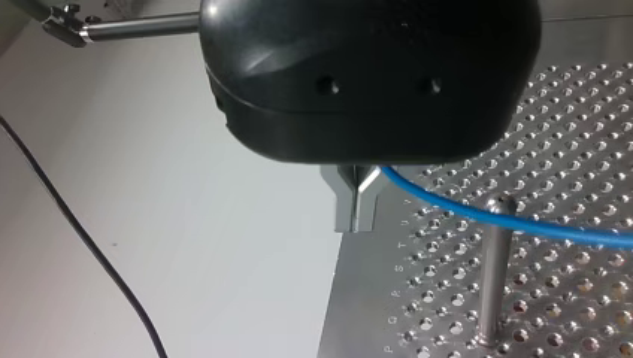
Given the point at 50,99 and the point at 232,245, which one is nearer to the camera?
the point at 232,245

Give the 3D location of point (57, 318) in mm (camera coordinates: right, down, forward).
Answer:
(-234, 111, 402)

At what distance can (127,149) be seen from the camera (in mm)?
508

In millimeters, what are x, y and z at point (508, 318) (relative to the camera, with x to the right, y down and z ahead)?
(124, 83, 303)

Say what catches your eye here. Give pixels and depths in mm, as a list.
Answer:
- post (491, 284): 229 mm

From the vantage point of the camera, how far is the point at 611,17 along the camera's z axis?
433mm

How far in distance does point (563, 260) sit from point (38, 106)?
63.8 cm

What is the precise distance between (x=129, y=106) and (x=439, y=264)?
419 millimetres

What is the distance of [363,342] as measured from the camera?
31.7 centimetres

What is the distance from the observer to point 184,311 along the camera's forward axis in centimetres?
37.2

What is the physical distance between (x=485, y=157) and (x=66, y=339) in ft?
1.269

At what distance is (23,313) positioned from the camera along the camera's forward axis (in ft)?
1.364

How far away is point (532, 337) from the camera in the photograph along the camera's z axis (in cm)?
29.3

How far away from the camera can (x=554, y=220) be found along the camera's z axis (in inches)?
13.12

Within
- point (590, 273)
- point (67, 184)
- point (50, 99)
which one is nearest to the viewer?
point (590, 273)

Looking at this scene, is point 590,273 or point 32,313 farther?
point 32,313

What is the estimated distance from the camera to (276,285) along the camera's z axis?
36.3cm

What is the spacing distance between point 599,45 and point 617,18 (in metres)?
0.042
